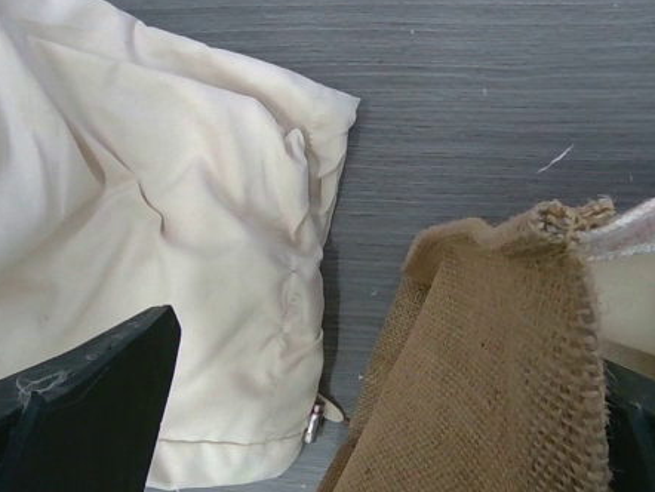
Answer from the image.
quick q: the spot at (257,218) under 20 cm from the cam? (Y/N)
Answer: N.
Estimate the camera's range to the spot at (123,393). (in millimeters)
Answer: 114 mm.
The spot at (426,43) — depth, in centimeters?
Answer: 34.0 cm.
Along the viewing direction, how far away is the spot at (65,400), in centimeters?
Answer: 9.1 cm.
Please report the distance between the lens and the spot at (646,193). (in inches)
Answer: 12.4 in.
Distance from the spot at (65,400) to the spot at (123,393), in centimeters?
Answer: 2.4 cm.
